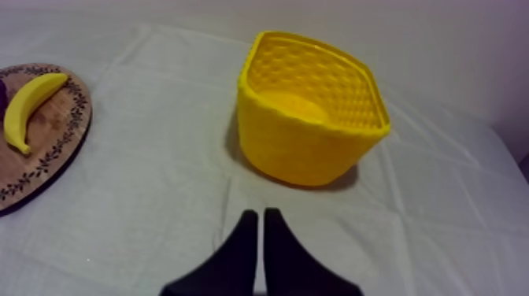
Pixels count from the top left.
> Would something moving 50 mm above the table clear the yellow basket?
No
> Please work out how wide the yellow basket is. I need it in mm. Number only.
158
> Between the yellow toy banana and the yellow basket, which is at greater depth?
yellow basket
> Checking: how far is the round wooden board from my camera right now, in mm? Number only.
314
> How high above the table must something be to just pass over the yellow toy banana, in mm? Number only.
32
